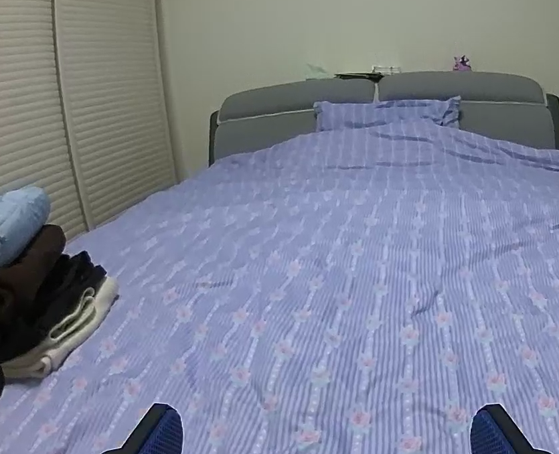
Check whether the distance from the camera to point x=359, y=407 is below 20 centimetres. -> no
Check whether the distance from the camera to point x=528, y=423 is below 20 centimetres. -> no
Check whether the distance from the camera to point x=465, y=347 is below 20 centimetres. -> no
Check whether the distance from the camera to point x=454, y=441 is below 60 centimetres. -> yes
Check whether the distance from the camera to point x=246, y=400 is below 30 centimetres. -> no
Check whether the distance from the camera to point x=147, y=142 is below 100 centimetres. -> no
